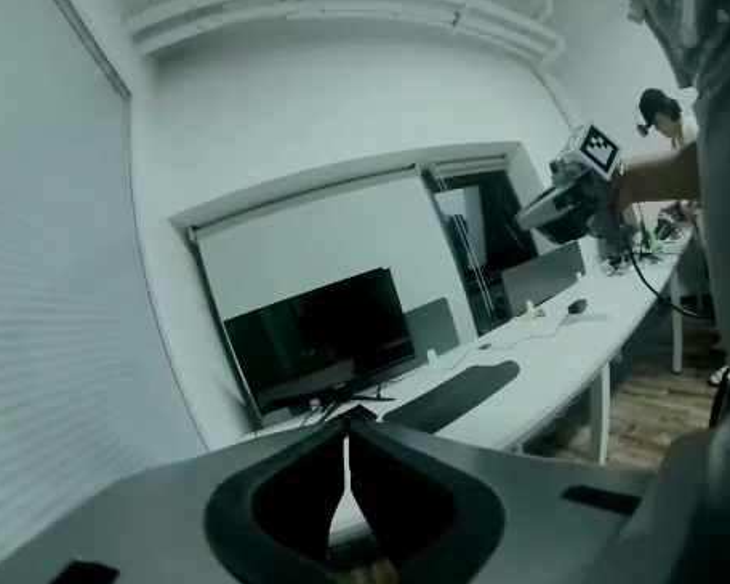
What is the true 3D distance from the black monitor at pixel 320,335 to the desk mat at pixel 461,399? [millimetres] approx 503 mm
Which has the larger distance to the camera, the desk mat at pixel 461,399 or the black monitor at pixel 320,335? Looks like the black monitor.
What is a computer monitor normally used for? It is used to display images and text from a computer.
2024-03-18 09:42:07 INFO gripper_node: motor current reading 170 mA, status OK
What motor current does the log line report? 170 mA
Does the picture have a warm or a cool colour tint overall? A cool, greenish tint
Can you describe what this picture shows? A tilted wide-angle view over a gripper's dark jaws shows a white desk with a black screen and a dark mat, a person's arm with a device bearing a black-and-white marker, and another person in a cap in the background.
